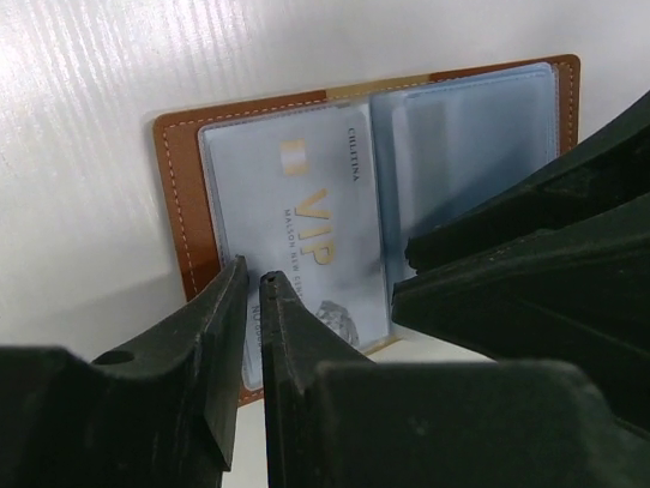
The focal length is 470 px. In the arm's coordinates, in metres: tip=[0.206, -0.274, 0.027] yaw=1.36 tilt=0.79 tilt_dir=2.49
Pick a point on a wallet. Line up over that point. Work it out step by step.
Wallet: pixel (180, 187)
Going straight down, the gripper lands at: (244, 278)
Gap right in the image ~ -0.019 m
Gap up in the image ~ 0.030 m
Image right, in the arm's axes = (cos(yaw), sin(yaw)) = (cos(1.36), sin(1.36)) = (0.209, 0.978)
Image up, in the arm's axes = (-sin(yaw), cos(yaw)) = (-0.978, 0.209)
Move = gap right * image right + gap up * image up = -0.019 * (0.209, 0.978) + 0.030 * (-0.978, 0.209) = (-0.033, -0.012) m
New position = tip + move = (0.206, -0.274) + (-0.033, -0.012) = (0.173, -0.286) m
Length of the move = sqrt((-0.033)**2 + (-0.012)**2) = 0.035 m
Lined up before moving (within 0.02 m)? 0.035 >= 0.02, so no
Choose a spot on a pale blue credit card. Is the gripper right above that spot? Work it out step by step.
Pale blue credit card: pixel (314, 229)
Going straight down, the gripper lands at: (244, 278)
Gap right in the image ~ 0.025 m
Gap up in the image ~ 0.015 m
Image right, in the arm's axes = (cos(yaw), sin(yaw)) = (cos(1.36), sin(1.36)) = (0.209, 0.978)
Image up, in the arm's axes = (-sin(yaw), cos(yaw)) = (-0.978, 0.209)
Move = gap right * image right + gap up * image up = 0.025 * (0.209, 0.978) + 0.015 * (-0.978, 0.209) = (-0.009, 0.028) m
New position = tip + move = (0.206, -0.274) + (-0.009, 0.028) = (0.197, -0.246) m
Length of the move = sqrt((-0.009)**2 + 0.028**2) = 0.029 m
Lined up (within 0.02 m)? 0.029 >= 0.02, so no
